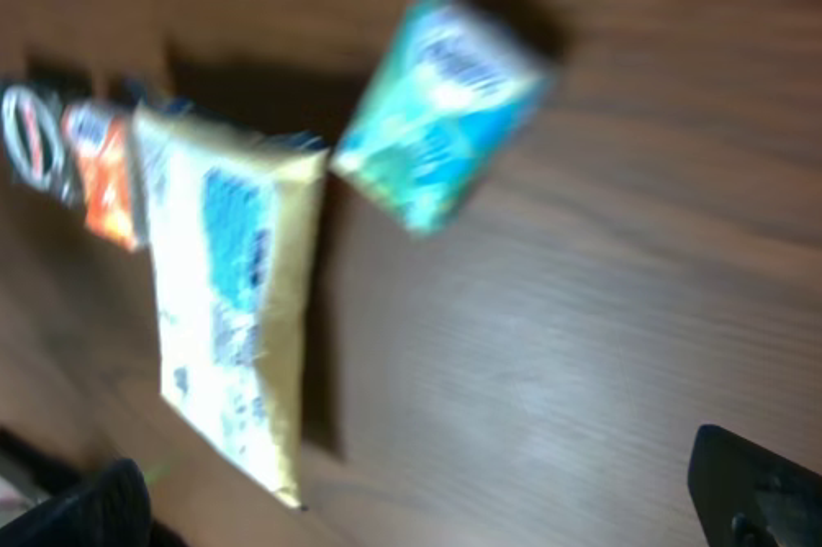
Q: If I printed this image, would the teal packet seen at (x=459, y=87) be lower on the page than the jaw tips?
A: no
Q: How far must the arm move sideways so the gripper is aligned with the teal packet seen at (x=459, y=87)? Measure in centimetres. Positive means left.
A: -1.9
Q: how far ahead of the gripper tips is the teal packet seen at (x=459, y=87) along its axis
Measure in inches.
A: 4.6
